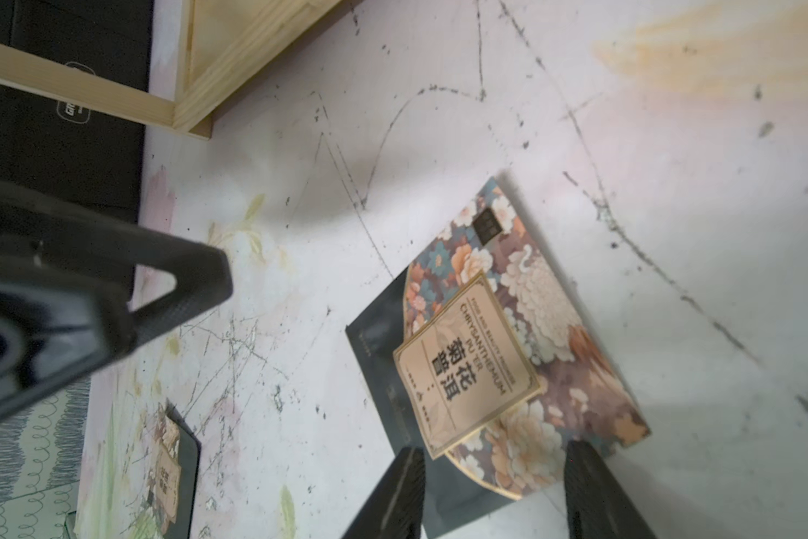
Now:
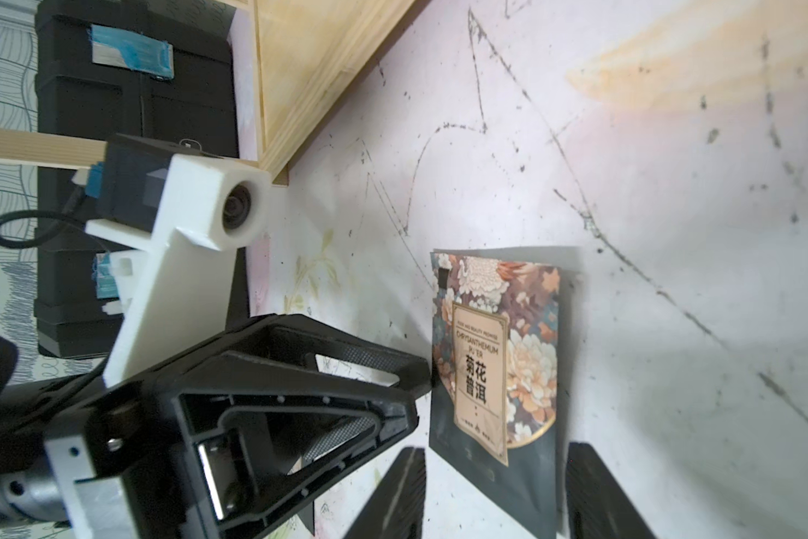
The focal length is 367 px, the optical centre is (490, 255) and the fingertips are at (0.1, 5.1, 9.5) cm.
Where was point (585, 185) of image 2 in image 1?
[603, 171]
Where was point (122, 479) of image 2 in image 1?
out of view
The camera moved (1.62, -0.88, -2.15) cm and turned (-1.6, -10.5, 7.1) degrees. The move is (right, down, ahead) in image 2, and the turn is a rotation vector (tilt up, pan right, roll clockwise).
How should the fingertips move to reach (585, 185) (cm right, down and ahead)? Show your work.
Match in image 1: (603, 171)
Lens distortion: small
Without the rotation = (603, 171) rotated by (1.6, 10.5, -7.1) degrees = (670, 134)
Shift in x = 670 − 585 = 85 px
Pixels from centre = 670 − 490 = 180 px
Depth = (focal length × move right − pixels from centre × move ahead) ÷ shift = (367 × 1.62 − 180 × (-2.15)) ÷ 85 = (594.54 − (-387)) ÷ 85 = 981.54 ÷ 85 = 11.5 cm
Right of the camera ≈ 3.0 cm
Down from the camera ≈ -2.0 cm
From the fingertips = (right, down, depth) − fingertips = (3.0, -2.0, 11.5) − (0.1, 5.1, 9.5) = (2.9, -7.1, 2.0) cm
Would closing now pinch that exact spot? no
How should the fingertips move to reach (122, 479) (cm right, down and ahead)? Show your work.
Match in image 1: out of view, so can't triangulate
Depth by eye ≈ 11.7 cm
Right of the camera ≈ -11.8 cm
Down from the camera ≈ 6.7 cm
From the fingertips = (right, down, depth) − fingertips = (-11.8, 6.7, 11.7) − (0.1, 5.1, 9.5) = (-11.9, 1.6, 2.2) cm
Would closing now pinch that exact spot? no
